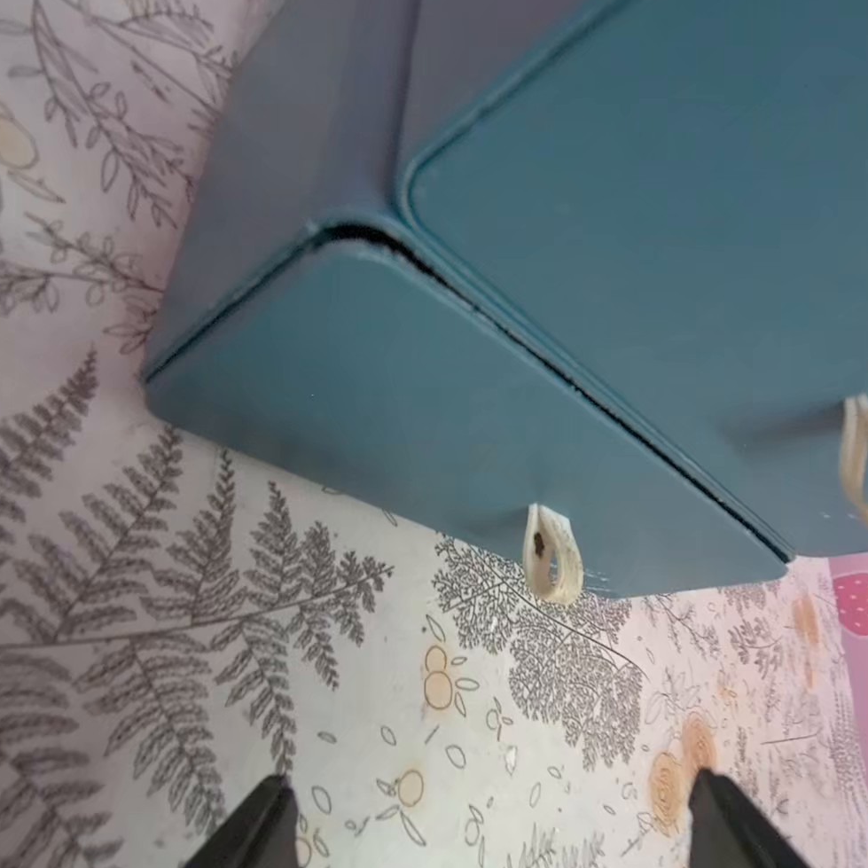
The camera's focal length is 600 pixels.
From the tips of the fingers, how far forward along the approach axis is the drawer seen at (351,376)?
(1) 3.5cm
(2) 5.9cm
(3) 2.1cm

(1) 3.5cm

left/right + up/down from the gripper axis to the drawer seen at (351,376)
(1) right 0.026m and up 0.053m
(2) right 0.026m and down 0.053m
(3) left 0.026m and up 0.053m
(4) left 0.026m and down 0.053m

(3) left 0.026m and up 0.053m

